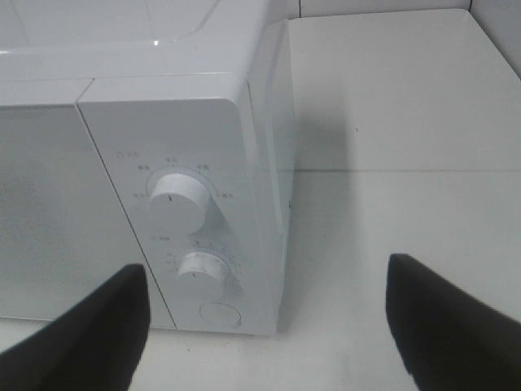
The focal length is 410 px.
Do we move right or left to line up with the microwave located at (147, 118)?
left
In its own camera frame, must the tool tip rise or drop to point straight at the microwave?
up
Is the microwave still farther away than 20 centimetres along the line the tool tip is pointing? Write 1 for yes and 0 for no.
0
